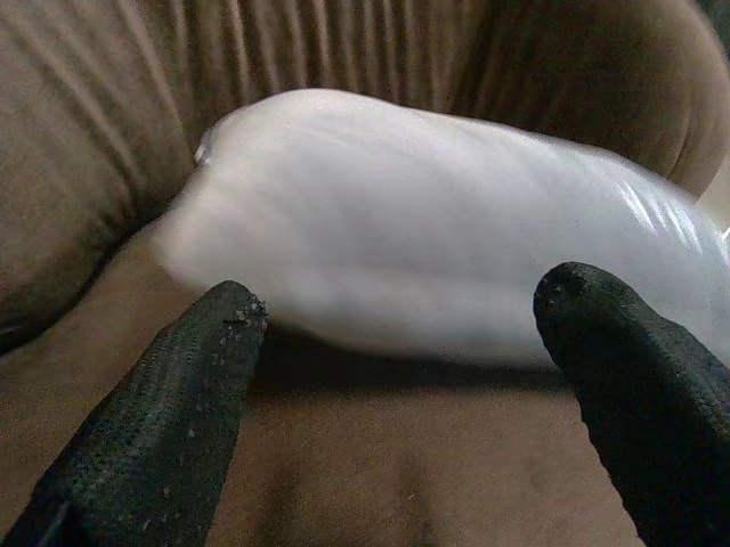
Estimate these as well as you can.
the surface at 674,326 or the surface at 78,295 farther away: surface at 78,295
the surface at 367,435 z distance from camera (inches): 13
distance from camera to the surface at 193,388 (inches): 3
